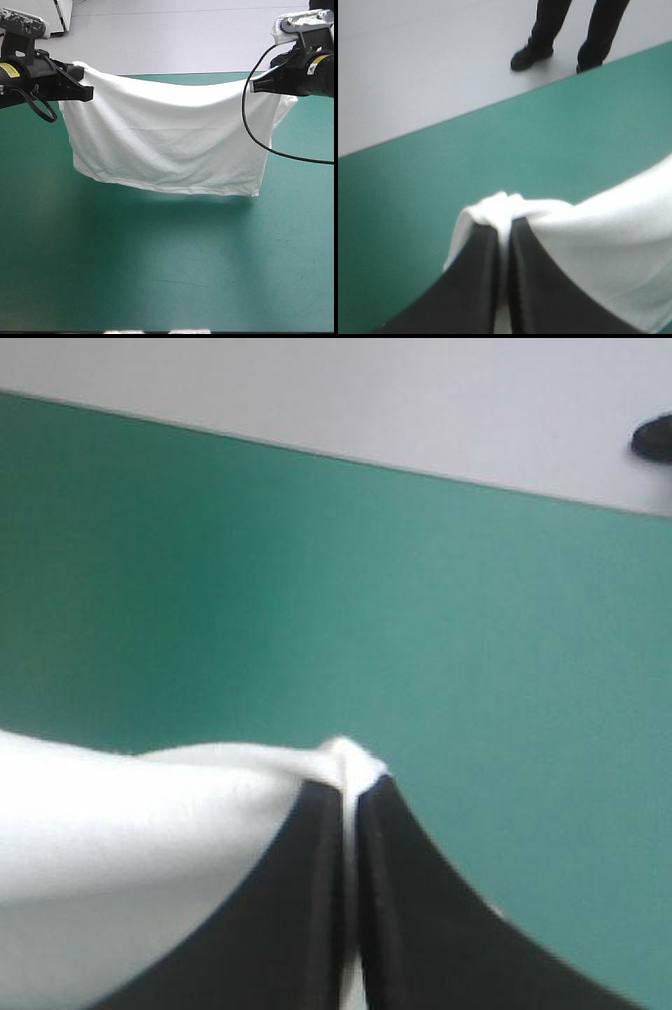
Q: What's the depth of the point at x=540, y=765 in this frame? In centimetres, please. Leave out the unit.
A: 48.1
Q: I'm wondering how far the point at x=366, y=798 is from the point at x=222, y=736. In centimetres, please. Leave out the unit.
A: 38.8
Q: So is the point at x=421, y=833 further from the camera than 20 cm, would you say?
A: No.
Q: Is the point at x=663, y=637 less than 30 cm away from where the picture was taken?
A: No.
